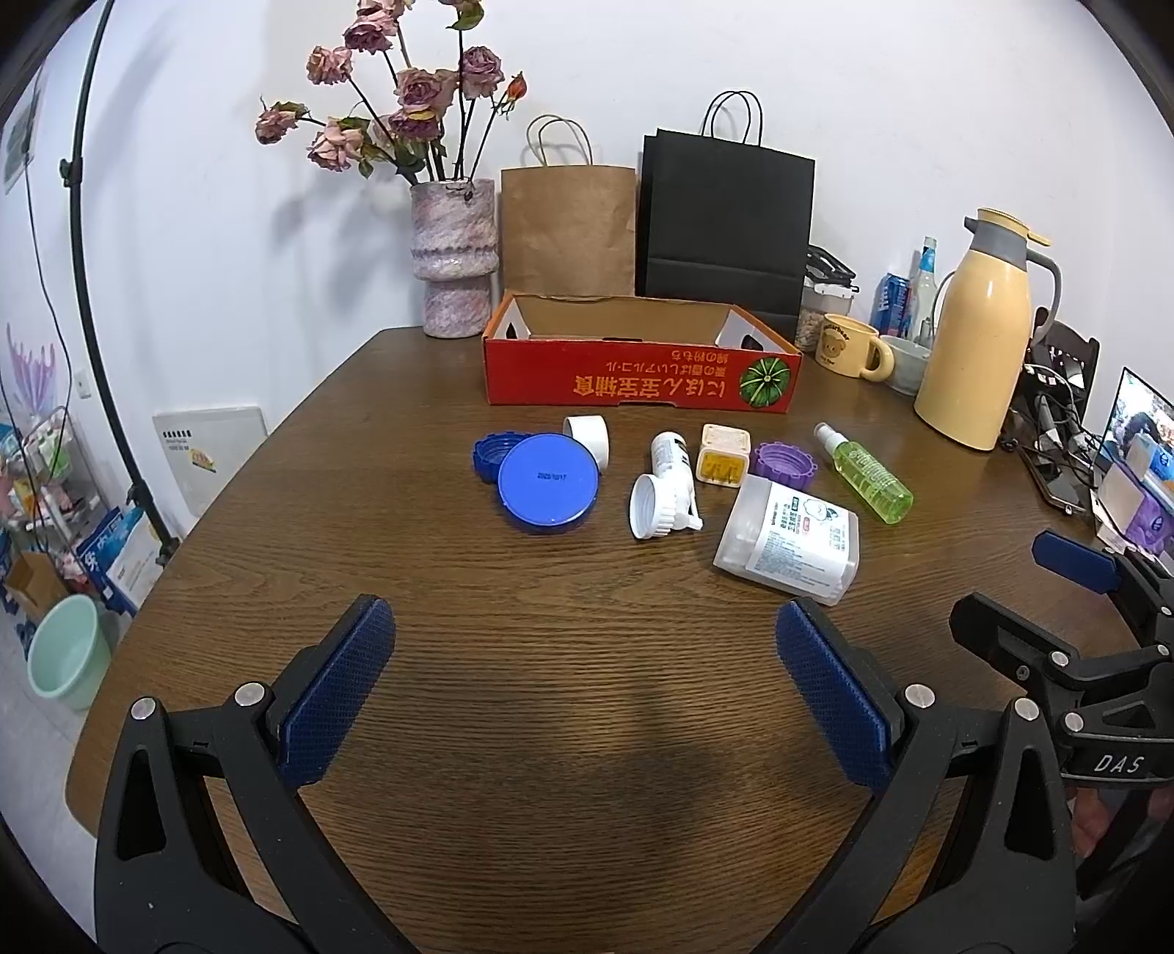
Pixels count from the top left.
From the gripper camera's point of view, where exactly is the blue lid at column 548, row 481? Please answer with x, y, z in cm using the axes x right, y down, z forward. (-2.2, 1.0, 28.5)
